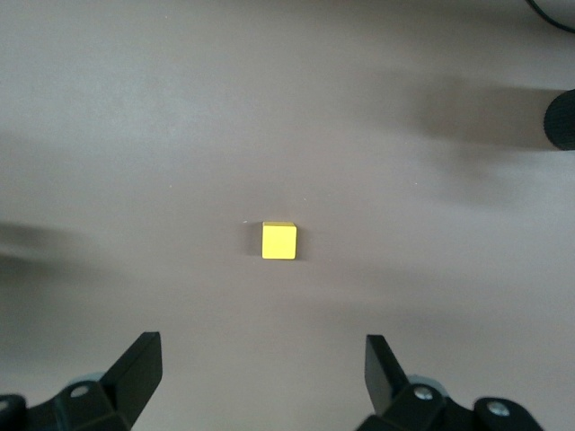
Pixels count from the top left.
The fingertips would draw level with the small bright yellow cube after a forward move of 14.0 inches.
